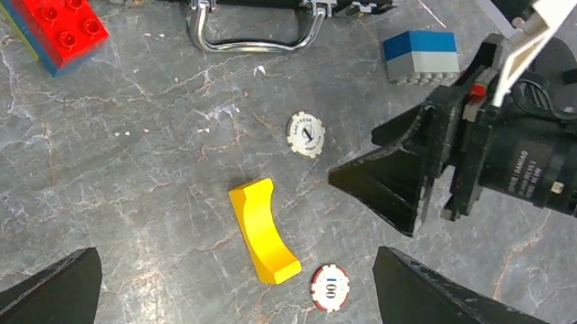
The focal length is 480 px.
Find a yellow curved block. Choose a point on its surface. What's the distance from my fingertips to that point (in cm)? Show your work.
Where the fingertips would meet: pixel (236, 258), depth ≈ 14.9 cm
Yellow curved block: pixel (275, 262), depth ≈ 36.0 cm
Ahead = object depth - fingertip depth = 36.0 - 14.9 = 21.1 cm
Right of the fingertips ≈ 2.6 cm
Down from the fingertips ≈ 2.9 cm
Straight-line distance = √(ahead² + right² + down²) = √(21.1² + 2.6² + 2.9²) = 21.5 cm
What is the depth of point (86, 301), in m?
0.135
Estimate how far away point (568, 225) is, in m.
0.601
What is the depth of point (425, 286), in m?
0.109
